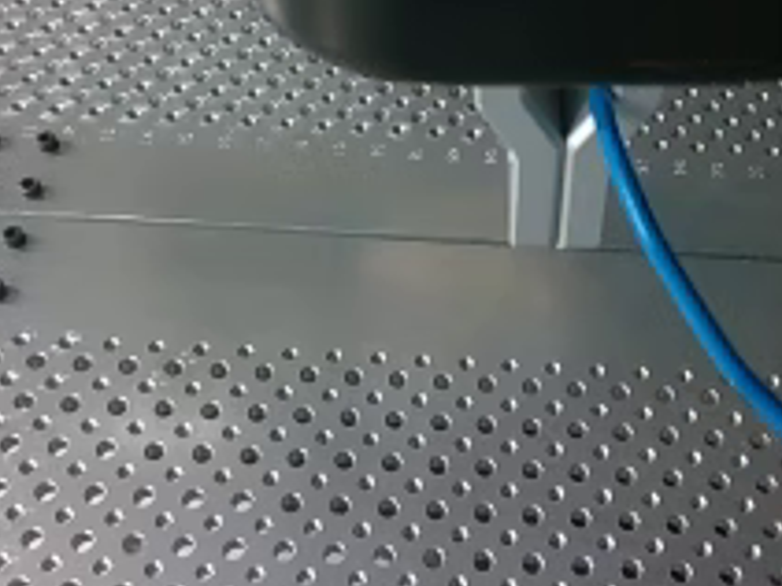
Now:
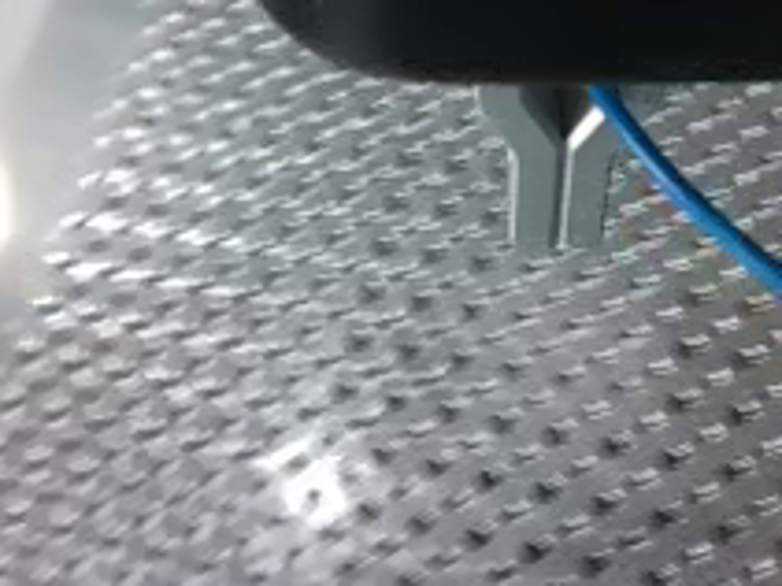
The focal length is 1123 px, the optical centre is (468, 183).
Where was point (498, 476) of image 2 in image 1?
out of view
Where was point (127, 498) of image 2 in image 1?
out of view
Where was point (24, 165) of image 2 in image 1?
out of view
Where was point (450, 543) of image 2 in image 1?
out of view
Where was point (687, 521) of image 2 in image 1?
out of view
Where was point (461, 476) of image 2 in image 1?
out of view
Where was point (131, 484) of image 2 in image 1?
out of view
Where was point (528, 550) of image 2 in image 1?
out of view
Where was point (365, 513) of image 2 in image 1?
out of view
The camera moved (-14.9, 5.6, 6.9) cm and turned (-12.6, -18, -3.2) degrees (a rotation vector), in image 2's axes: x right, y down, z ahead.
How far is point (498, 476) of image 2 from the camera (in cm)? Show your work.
Same point in image 1: out of view, so can't triangulate
Estimated depth ≈ 38.8 cm
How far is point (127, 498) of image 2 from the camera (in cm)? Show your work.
Same point in image 1: out of view, so can't triangulate
Estimated depth ≈ 41.0 cm
